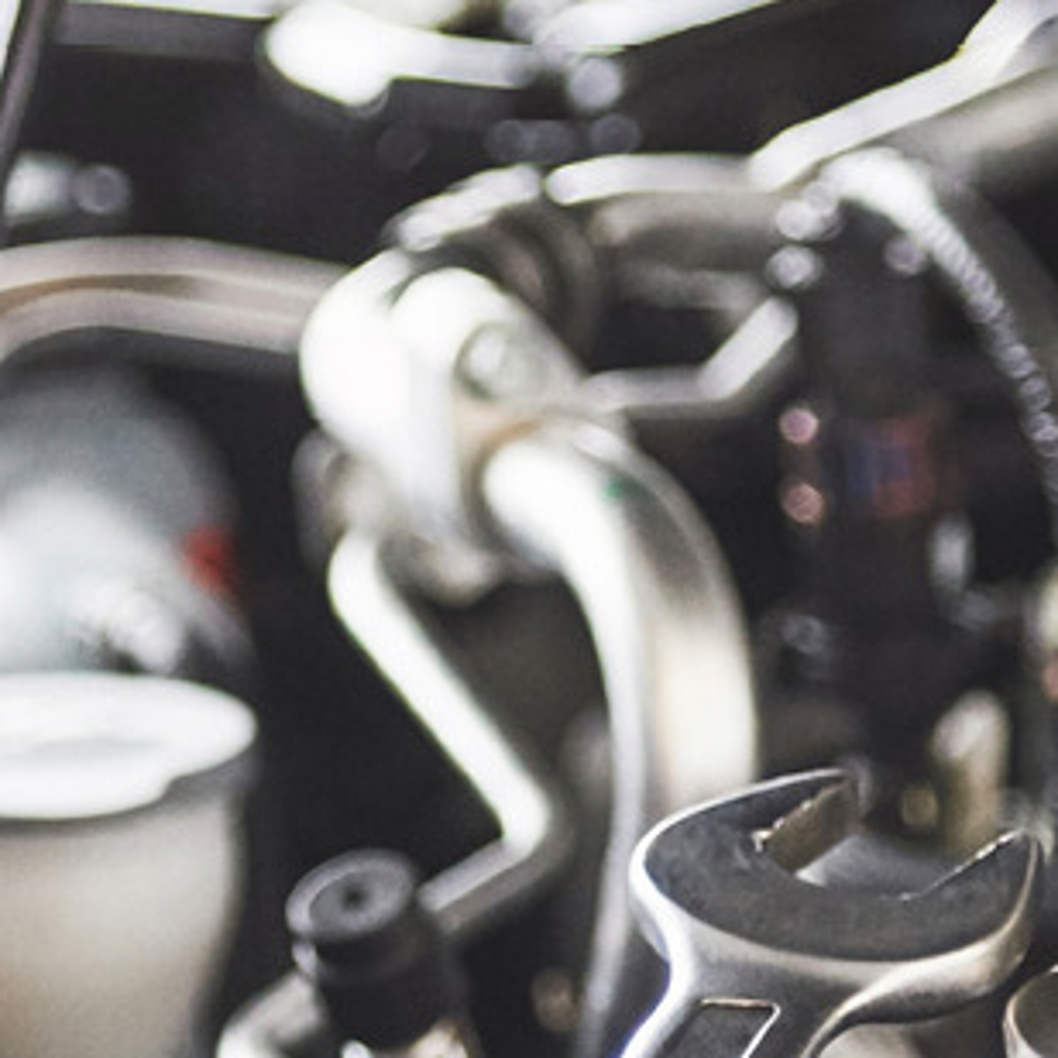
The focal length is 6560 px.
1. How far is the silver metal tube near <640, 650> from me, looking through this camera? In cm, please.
112.5
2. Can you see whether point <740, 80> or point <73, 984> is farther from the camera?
point <740, 80>
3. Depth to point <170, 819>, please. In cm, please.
111.1
